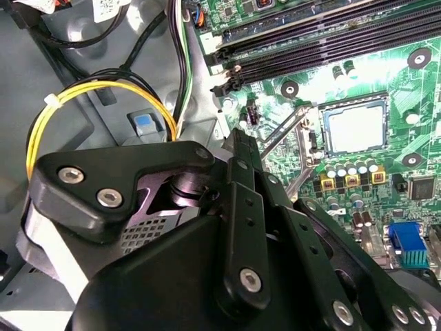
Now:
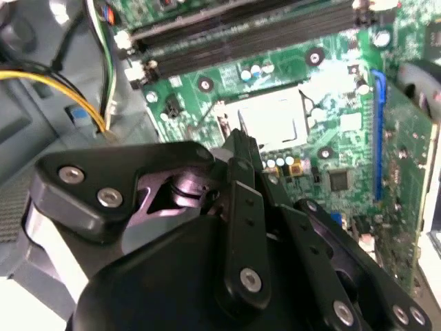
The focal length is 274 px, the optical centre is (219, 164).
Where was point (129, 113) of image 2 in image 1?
[198, 119]
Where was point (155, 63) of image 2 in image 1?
[239, 68]
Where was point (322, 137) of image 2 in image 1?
[412, 143]
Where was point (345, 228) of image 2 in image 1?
[422, 237]
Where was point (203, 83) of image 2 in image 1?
[288, 87]
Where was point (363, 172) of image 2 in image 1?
out of view
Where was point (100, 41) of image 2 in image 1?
[180, 44]
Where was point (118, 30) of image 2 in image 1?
[201, 33]
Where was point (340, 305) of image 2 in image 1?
on the gripper
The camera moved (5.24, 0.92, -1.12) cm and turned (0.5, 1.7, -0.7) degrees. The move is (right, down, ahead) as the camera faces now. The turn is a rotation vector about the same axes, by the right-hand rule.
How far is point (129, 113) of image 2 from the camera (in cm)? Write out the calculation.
In image 1: (198, 119)
Lens distortion: small
Without the rotation = (198, 119) rotated by (-0.5, -1.7, 0.7) degrees = (190, 121)
Shift in x = 190 − 129 = 61 px
Pixels from centre = 190 − 219 = -29 px
Depth = (focal length × move right − pixels from centre × move ahead) ÷ shift = (274 × 5.24 − (-29) × (-1.12)) ÷ 61 = (1435.76 − 32.48) ÷ 61 = 1403.28 ÷ 61 = 23.0 cm
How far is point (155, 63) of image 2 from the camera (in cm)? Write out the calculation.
In image 1: (239, 68)
Lens distortion: small
Without the rotation = (239, 68) rotated by (-0.5, -1.7, 0.7) degrees = (232, 71)
Shift in x = 232 − 155 = 77 px
Pixels from centre = 232 − 219 = 13 px
Depth = (focal length × move right − pixels from centre × move ahead) ÷ shift = (274 × 5.24 − 13 × (-1.12)) ÷ 77 = (1435.76 − (-14.56)) ÷ 77 = 1450.32 ÷ 77 = 18.8 cm
